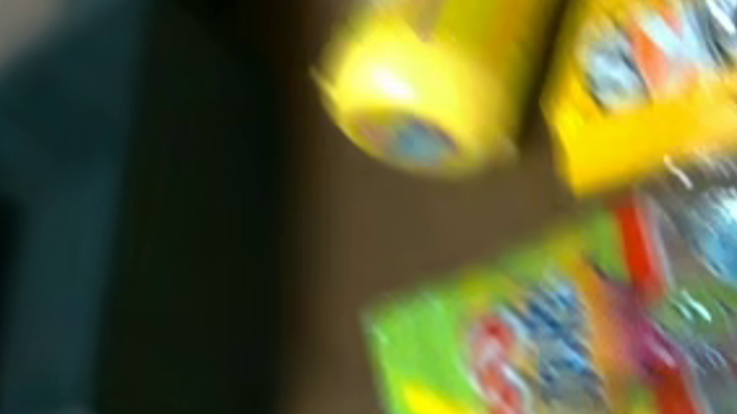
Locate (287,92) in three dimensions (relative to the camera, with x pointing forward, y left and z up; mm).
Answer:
(365, 35, 49)

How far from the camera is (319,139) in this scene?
1.115ft

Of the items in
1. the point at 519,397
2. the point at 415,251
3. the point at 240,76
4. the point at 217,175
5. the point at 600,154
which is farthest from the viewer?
the point at 240,76

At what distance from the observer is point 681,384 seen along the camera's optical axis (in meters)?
0.20

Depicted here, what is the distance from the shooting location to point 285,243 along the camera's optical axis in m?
0.32

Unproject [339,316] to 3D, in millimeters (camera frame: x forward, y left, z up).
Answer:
(293, 11, -38)

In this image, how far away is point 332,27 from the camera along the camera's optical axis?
0.37m

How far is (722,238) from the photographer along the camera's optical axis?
218 mm

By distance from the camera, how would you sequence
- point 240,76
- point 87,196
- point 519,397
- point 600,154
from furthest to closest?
point 87,196 > point 240,76 > point 600,154 > point 519,397

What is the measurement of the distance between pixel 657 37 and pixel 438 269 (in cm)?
9.1

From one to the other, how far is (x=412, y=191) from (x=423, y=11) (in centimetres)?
6.8

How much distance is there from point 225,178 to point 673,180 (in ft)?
0.51

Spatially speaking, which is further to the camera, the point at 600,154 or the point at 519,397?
the point at 600,154

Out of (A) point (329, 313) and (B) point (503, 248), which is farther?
(A) point (329, 313)

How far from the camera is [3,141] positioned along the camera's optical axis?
15.79 inches

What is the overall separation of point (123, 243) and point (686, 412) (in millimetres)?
162

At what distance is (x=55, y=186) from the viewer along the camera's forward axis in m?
0.43

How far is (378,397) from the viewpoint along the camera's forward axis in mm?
268

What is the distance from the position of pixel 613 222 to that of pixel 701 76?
0.04 meters

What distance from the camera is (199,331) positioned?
0.906 feet

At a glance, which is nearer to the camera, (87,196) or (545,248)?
(545,248)

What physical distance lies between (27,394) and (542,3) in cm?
27.7

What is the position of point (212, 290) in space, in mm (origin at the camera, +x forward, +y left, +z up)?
(289, 54, -29)
